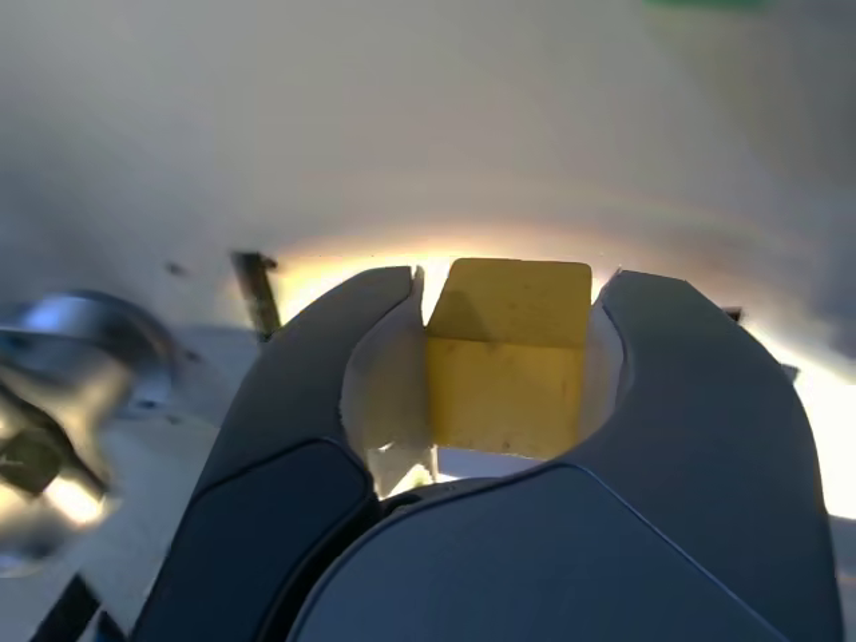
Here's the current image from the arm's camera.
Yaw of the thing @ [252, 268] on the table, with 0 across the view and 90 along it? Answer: about 85 deg
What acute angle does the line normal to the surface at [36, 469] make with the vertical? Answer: about 71 deg
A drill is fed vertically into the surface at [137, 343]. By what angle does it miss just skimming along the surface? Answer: about 50 deg
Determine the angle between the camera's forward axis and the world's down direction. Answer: about 34 deg
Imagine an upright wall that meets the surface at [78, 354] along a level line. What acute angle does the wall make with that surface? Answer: about 4 deg
